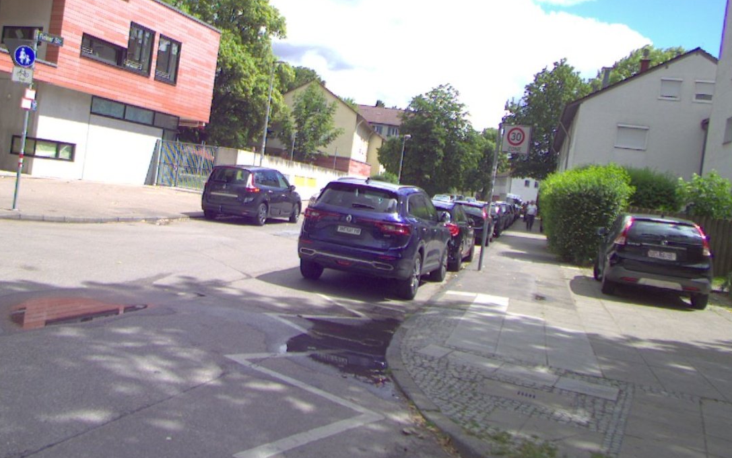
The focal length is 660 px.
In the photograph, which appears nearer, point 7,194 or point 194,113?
point 7,194

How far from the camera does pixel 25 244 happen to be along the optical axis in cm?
952

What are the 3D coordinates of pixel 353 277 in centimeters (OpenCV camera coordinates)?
(-26, 80, 1174)

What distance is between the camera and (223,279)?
951 centimetres

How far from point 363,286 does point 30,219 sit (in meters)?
7.13

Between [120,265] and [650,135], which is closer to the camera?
[120,265]

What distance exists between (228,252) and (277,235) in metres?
4.14

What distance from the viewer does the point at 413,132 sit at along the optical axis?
69.3m

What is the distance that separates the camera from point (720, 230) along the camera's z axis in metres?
19.7

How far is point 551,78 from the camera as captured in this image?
72812mm

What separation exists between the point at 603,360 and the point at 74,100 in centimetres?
2168

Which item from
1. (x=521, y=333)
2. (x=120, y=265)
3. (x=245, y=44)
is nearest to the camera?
(x=521, y=333)

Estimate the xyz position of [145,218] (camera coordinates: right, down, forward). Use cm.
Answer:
(-542, -23, 1582)

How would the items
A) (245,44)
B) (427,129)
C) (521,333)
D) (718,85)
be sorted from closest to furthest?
(521,333)
(718,85)
(245,44)
(427,129)

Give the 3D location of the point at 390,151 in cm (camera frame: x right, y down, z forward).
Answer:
(244, -820, 7343)

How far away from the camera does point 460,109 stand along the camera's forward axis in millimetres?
69784

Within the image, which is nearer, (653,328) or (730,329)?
(653,328)

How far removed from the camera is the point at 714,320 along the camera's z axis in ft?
41.2

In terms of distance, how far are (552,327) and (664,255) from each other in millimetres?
5047

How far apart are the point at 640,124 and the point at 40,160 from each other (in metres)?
31.8

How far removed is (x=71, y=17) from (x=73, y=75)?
195cm

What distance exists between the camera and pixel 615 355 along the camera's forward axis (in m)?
8.11

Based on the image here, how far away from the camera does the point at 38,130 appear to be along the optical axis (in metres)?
22.2
